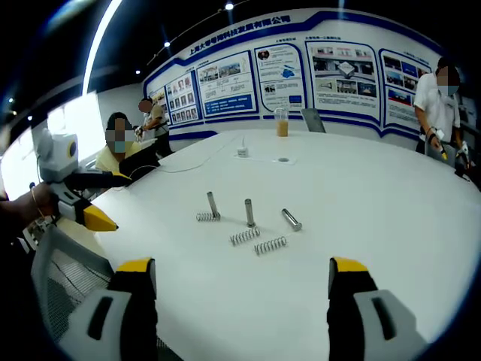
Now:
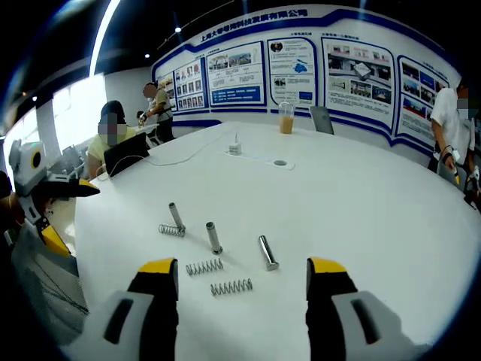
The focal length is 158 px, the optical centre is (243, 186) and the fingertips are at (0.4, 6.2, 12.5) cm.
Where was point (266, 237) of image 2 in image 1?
[287, 209]
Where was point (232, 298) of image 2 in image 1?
[271, 254]
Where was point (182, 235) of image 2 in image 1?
[217, 219]
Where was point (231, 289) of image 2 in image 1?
[270, 246]
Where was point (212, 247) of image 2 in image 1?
[247, 222]
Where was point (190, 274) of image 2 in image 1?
[233, 242]
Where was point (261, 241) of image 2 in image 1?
[284, 212]
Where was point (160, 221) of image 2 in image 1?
[196, 211]
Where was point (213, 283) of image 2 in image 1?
[255, 244]
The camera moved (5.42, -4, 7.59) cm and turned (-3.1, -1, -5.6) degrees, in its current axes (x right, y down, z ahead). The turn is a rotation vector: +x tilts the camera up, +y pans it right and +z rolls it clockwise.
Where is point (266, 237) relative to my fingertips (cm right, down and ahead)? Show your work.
In image 1: (287, 209)
Lens distortion: small
Corrected for the turn = (287, 209) rotated by (3.1, 1, 5.6) degrees = (288, 205)
Disparity in y = 205 − 237 = -32 px
Pixels from centre = 205 − 186 = 19 px
Depth = (focal length × move down − pixels from centre × move ahead) ÷ disparity = (158 × (-4) − 19 × 7.59) ÷ (-32) = (-632 − 144.21) ÷ (-32) = -776.21 ÷ (-32) = 24.3 cm
Right of the camera ≈ 3.6 cm
Down from the camera ≈ 8.1 cm
From the fingertips = (right, down, depth) − fingertips = (3.6, 8.1, 24.3) − (0.4, 6.2, 12.5) = (3.2, 1.9, 11.8) cm
Between the fingers? no
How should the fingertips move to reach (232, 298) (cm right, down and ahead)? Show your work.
In image 1: (271, 254)
Lens distortion: too large to triangulate
Estimated depth ≈ 16.0 cm
Right of the camera ≈ -1.3 cm
Down from the camera ≈ 14.0 cm
From the fingertips = (right, down, depth) − fingertips = (-1.3, 14.0, 16.0) − (0.4, 6.2, 12.5) = (-1.7, 7.8, 3.5) cm
Between the fingers? no
